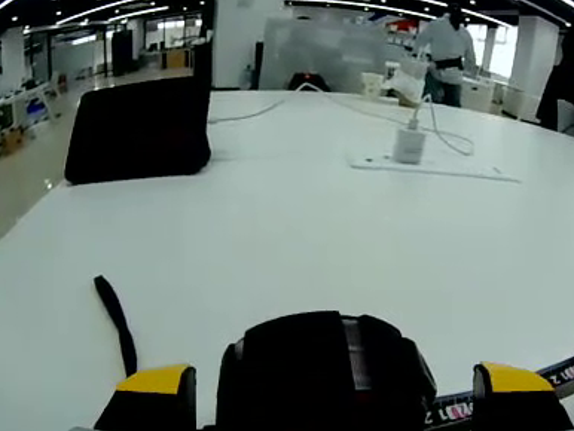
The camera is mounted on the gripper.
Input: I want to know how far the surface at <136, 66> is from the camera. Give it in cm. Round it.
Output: 471 centimetres.
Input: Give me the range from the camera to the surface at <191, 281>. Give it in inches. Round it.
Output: 10 inches.
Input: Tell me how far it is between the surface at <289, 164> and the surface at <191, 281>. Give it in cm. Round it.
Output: 26 centimetres.
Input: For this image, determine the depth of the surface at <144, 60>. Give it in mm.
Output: 4731 millimetres.
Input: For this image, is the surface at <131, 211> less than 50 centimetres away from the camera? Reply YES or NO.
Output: YES.
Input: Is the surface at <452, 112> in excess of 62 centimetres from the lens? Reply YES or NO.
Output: YES.
